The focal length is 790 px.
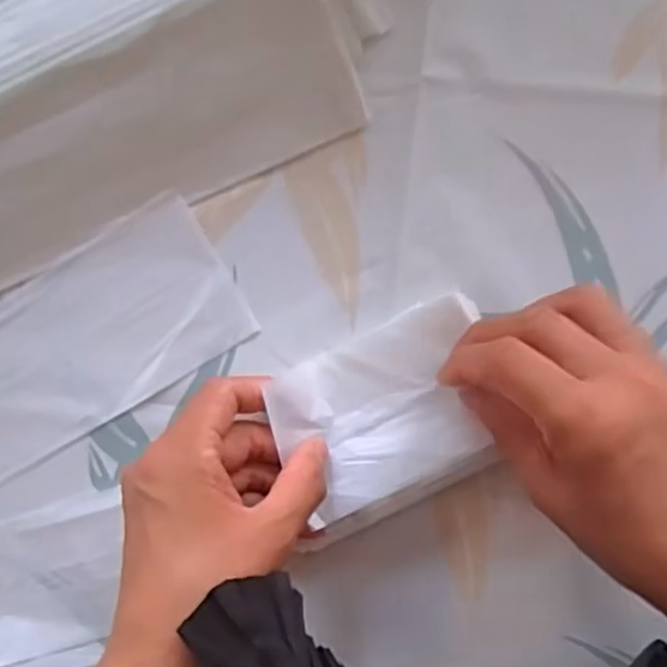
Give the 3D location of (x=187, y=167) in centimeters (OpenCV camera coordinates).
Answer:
(-7.1, -7.9, 38.6)

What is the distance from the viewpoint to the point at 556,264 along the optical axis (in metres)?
0.390

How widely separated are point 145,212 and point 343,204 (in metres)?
0.098

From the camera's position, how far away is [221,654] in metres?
0.294

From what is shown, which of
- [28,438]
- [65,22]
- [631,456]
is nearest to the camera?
[631,456]

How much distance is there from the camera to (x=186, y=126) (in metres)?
0.379

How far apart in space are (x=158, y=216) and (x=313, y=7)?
120 mm

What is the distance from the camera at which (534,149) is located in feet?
1.275

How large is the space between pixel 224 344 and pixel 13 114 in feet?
0.475

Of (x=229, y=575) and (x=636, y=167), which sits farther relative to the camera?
(x=636, y=167)

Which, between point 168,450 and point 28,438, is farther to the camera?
point 28,438

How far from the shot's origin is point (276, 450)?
37.4 centimetres

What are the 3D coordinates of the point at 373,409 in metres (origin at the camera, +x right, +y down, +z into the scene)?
(0.019, 0.038, 0.385)

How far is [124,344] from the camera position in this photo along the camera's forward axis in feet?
1.316

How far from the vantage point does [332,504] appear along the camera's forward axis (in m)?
0.376

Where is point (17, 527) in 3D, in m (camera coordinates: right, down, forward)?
(-0.171, 0.105, 0.412)

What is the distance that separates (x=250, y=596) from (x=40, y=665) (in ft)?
0.571

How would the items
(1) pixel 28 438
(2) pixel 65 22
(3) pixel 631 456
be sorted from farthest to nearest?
(1) pixel 28 438, (2) pixel 65 22, (3) pixel 631 456

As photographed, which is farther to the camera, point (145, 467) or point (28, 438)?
point (28, 438)

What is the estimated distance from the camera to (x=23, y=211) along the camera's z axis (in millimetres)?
384

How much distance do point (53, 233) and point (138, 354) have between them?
0.073 m

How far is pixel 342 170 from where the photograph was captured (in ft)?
1.287

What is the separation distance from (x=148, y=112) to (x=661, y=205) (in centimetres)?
24.7
